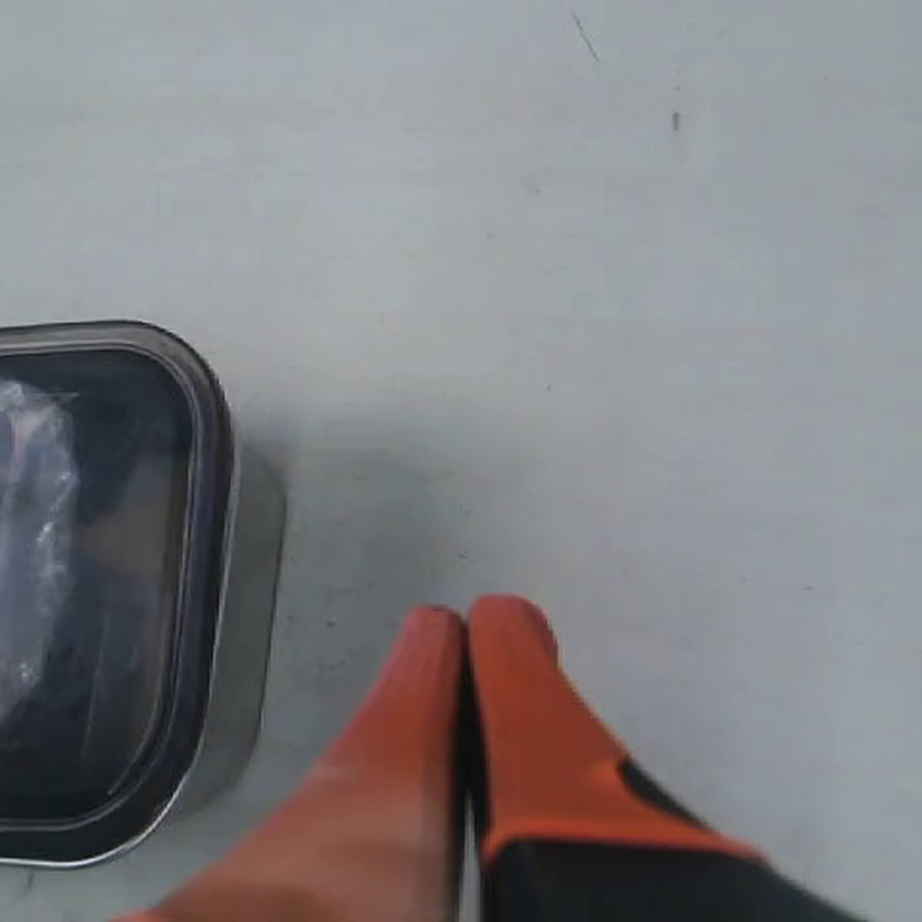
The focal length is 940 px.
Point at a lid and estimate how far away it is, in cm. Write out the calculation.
Position in the image: (100, 433)
Edge pixels: (41, 329), (41, 861)
Size in pixels = 861 - 329 = 532 px
Real size ≈ 15.4 cm
Distance from the camera = focal length × real size / size in pixels = 940 × 15.4 / 532 = 27.2 cm
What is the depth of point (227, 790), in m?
0.327
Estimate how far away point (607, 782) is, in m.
0.076
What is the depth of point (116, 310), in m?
0.406
